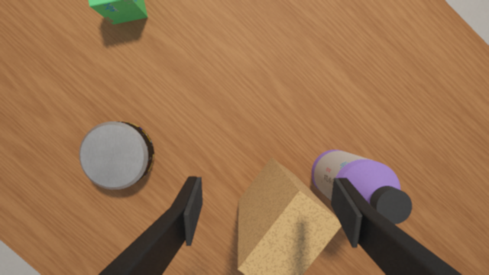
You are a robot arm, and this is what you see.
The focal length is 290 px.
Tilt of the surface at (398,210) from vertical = 90 degrees
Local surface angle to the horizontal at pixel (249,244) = 90 degrees
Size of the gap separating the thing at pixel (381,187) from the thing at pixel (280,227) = 22mm
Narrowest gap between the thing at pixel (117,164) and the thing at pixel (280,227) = 125mm
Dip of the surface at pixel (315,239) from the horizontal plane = 0 degrees
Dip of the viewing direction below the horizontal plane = 86 degrees
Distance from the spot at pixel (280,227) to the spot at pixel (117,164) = 235mm
